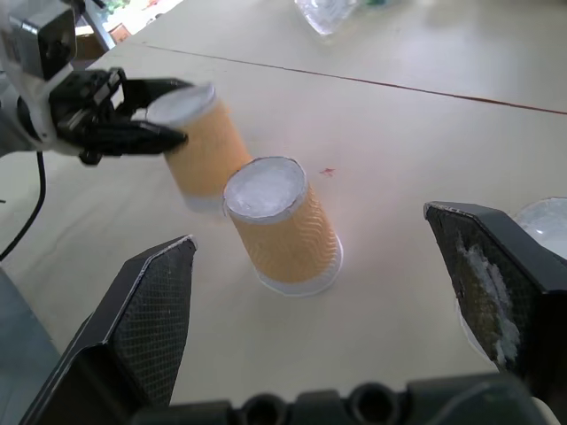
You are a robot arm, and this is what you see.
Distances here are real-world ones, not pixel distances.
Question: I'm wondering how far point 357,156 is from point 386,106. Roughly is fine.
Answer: About 78 millimeters

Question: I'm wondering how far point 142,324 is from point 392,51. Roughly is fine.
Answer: About 444 millimeters

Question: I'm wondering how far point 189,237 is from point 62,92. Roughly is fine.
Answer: About 222 millimeters

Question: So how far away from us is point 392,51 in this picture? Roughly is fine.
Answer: About 420 millimeters

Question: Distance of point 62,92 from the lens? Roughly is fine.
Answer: About 253 millimeters

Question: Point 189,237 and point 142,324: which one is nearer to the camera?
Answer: Point 142,324

